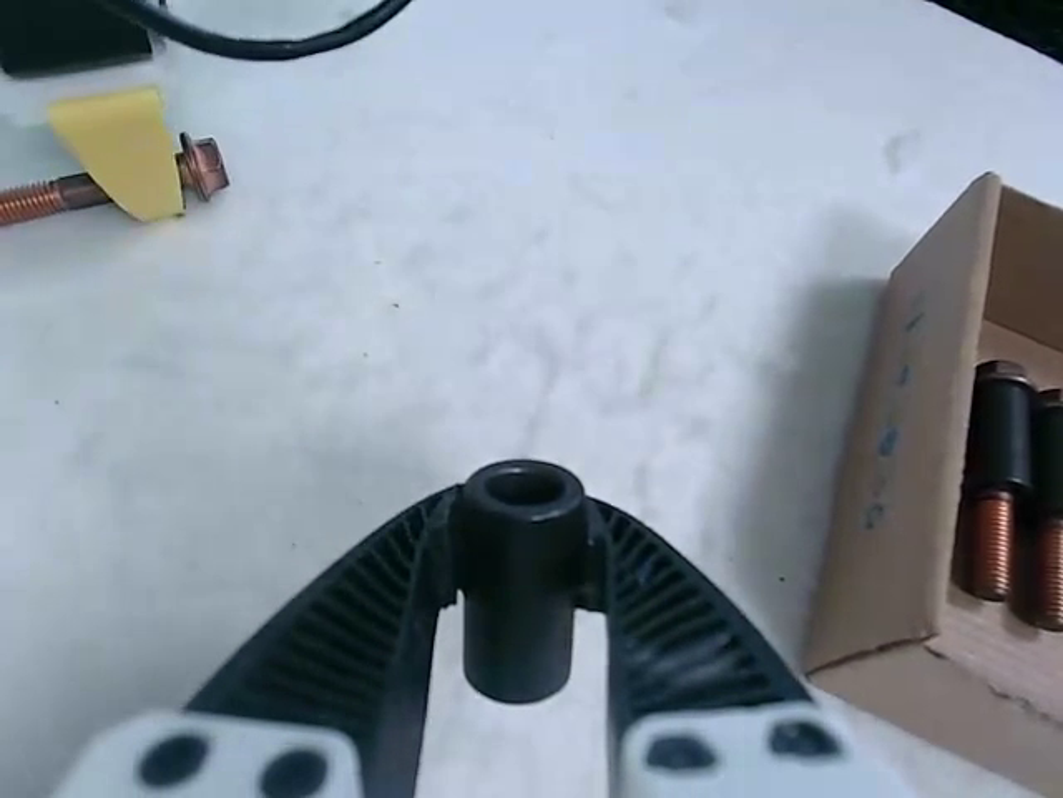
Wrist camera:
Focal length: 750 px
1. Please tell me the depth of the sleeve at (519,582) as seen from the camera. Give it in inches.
4.7 inches
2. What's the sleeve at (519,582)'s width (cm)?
2.2 centimeters
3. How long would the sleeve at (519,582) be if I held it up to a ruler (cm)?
4.2 centimeters
